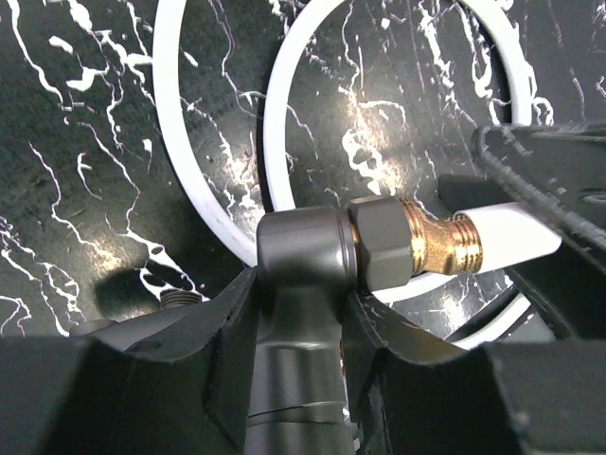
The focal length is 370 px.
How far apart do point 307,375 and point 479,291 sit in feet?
0.842

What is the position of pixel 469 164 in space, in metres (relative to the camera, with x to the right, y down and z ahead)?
(0.139, -0.056, 0.310)

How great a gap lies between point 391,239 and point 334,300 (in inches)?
1.08

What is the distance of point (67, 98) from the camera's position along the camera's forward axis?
20.7cm

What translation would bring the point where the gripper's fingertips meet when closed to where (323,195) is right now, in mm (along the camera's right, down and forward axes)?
(16, -45, 120)

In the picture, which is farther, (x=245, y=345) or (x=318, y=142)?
(x=318, y=142)

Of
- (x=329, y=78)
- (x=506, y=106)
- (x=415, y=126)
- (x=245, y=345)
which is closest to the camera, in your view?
(x=245, y=345)

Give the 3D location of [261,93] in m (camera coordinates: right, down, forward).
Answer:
(-0.028, -0.091, 0.244)

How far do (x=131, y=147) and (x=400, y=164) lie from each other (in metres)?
0.191

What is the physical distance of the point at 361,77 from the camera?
26.7cm

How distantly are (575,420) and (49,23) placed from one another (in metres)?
0.268

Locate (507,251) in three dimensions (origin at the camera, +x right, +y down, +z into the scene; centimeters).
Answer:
(6.5, 0.7, 11.6)

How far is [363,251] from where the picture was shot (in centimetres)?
10.5

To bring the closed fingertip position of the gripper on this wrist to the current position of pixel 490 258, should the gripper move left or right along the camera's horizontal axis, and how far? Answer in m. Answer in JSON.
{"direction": "right", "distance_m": 0.061}

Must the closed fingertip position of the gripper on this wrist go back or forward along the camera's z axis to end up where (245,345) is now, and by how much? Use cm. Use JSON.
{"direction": "back", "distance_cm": 4.0}

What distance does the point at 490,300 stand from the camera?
1.122ft

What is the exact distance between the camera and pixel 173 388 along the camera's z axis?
0.168 ft

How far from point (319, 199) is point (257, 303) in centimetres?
14.7

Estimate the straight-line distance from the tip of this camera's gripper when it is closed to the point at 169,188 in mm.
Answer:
126

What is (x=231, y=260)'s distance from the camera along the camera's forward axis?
0.252 m

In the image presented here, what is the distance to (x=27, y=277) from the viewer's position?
0.212m

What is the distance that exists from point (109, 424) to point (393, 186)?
270mm

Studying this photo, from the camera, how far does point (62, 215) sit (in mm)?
214

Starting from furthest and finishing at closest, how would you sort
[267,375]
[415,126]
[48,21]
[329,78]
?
[415,126] > [329,78] > [48,21] > [267,375]

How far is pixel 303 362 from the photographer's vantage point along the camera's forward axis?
135 millimetres

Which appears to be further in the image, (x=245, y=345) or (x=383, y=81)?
(x=383, y=81)

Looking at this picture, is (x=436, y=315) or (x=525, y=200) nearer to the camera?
(x=525, y=200)
